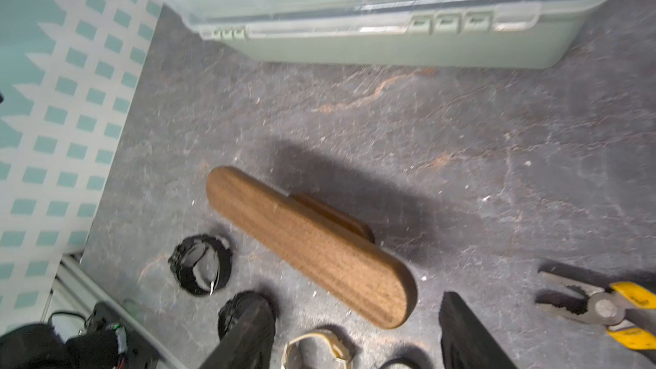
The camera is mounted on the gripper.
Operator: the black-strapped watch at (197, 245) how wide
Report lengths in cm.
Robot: 8.4
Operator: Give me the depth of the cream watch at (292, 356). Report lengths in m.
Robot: 0.313
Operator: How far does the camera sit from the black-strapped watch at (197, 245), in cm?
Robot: 39.9
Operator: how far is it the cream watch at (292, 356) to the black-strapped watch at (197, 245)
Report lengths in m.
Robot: 0.198
